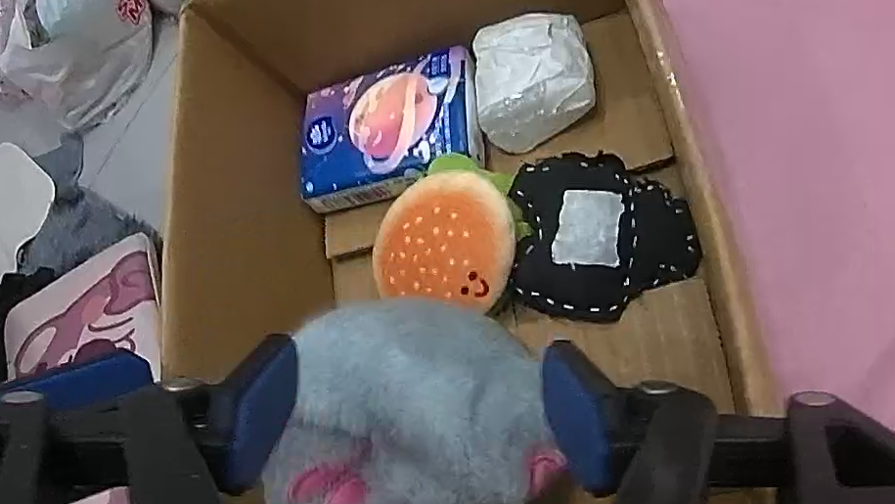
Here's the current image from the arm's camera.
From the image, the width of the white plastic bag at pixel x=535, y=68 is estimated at 4.3 cm.
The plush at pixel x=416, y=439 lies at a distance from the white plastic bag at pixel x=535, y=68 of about 13.6 cm.
